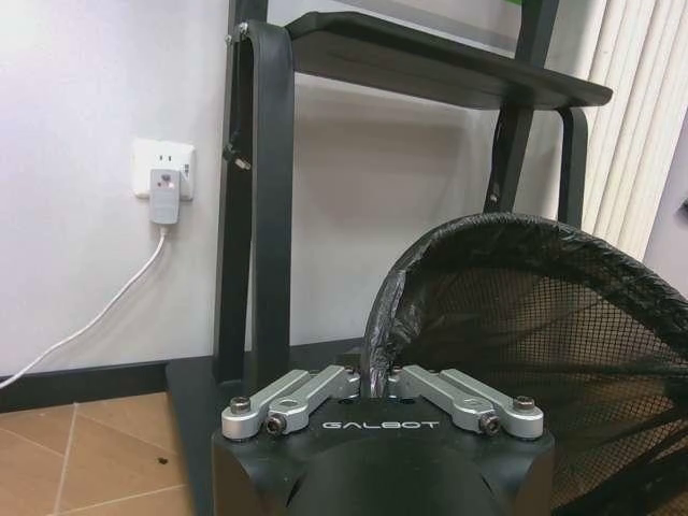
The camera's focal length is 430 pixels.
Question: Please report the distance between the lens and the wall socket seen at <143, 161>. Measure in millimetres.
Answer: Close to 631 mm.

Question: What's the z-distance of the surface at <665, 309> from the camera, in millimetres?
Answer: Roughly 246 mm from the viewpoint.

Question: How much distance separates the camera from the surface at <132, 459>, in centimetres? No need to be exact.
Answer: Looks like 59 cm.

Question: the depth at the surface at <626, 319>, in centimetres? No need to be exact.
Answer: It's about 26 cm away.

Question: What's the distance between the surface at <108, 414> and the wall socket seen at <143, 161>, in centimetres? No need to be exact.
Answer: Looks like 41 cm.

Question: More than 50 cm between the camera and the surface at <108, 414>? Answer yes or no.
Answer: yes

